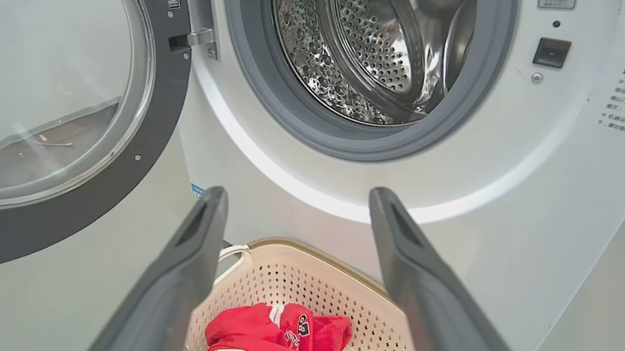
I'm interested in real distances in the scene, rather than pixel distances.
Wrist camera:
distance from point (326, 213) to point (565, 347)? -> about 42.8 centimetres
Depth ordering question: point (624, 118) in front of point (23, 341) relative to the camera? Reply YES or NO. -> YES
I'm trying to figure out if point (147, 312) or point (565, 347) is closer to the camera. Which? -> point (147, 312)
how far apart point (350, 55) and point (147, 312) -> about 73.3 centimetres
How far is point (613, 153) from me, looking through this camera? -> about 27.1 centimetres
